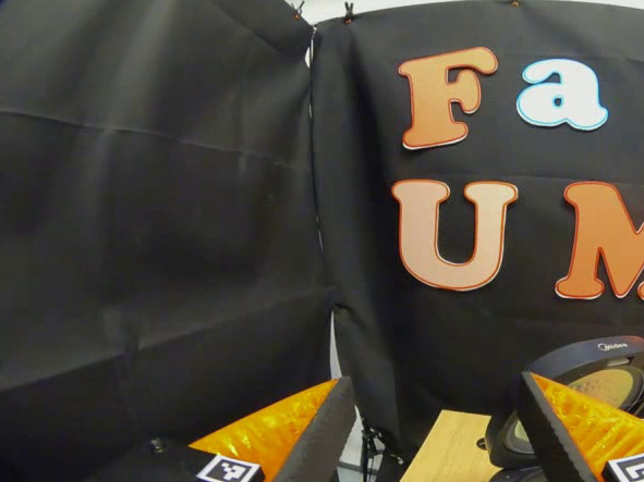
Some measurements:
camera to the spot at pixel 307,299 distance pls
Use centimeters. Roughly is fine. Approx. 93 centimeters
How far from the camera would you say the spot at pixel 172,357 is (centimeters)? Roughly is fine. Approx. 57 centimeters
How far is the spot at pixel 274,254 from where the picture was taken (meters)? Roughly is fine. Approx. 0.86 meters
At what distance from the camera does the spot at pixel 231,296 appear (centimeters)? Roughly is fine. Approx. 73 centimeters
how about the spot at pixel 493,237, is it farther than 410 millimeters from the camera Yes
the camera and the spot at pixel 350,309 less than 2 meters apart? Yes
